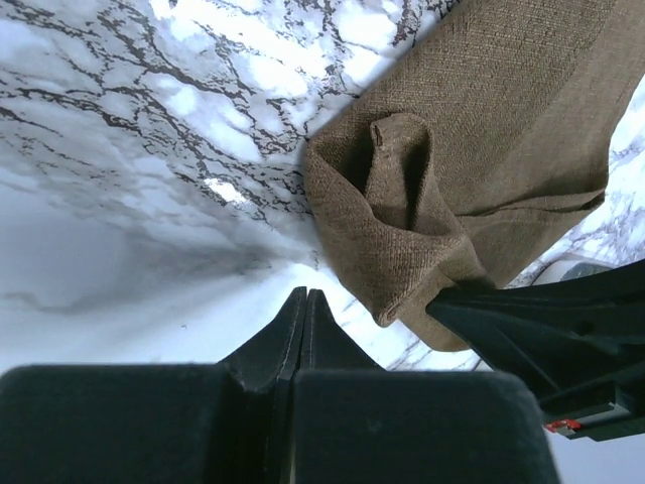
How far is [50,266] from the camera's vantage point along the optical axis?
10.9 cm

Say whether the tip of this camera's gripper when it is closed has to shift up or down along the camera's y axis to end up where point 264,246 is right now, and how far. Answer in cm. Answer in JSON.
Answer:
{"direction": "up", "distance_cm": 1.9}

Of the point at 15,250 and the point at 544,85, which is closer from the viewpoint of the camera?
the point at 15,250

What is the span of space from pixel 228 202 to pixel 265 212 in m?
0.016

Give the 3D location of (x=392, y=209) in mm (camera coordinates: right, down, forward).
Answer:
(26, -14, 152)

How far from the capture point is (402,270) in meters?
0.122

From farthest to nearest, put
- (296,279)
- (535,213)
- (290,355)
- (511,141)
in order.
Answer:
(535,213), (511,141), (296,279), (290,355)

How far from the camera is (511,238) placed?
262mm

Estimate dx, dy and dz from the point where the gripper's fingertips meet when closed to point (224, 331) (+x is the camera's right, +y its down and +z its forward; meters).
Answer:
(-0.035, 0.016, 0.013)

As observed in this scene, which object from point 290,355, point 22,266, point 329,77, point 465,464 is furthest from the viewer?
point 329,77

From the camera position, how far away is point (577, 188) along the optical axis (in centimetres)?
28.3

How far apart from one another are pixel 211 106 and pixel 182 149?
15mm

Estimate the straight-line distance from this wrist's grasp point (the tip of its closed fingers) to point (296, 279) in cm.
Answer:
2.5

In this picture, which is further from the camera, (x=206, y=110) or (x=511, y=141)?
(x=511, y=141)

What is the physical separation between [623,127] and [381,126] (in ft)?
0.948

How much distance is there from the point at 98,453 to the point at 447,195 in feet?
0.628

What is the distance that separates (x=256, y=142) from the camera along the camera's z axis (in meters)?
0.127

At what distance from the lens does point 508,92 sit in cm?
16.8

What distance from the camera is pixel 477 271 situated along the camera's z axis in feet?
0.756

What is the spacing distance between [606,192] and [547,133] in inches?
7.70

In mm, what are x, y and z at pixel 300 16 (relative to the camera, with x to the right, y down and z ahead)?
(-7, -67, 114)

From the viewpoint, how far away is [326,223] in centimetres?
14.0

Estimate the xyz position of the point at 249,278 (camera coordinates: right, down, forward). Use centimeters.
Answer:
(-3.0, 1.3, 15.6)

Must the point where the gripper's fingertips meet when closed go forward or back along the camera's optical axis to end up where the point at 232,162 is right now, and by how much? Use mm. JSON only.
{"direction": "back", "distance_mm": 24}

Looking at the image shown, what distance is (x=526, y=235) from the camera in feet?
0.874

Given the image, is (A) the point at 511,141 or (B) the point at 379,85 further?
(A) the point at 511,141

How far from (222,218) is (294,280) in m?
0.051
